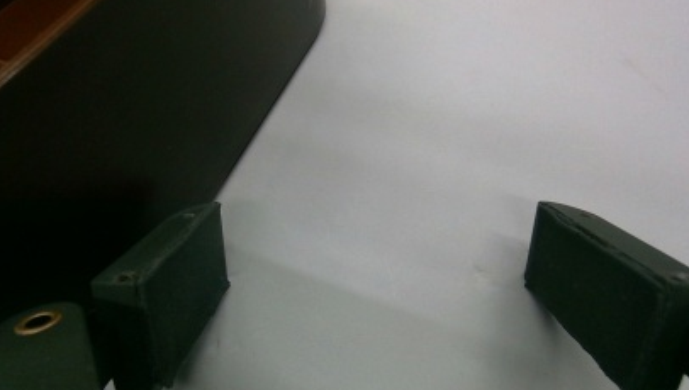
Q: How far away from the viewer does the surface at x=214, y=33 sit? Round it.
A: 0.13 m
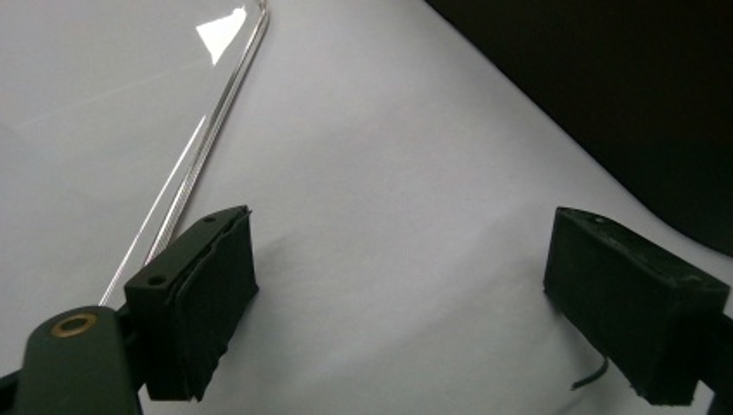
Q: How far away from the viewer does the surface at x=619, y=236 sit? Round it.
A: 0.07 m
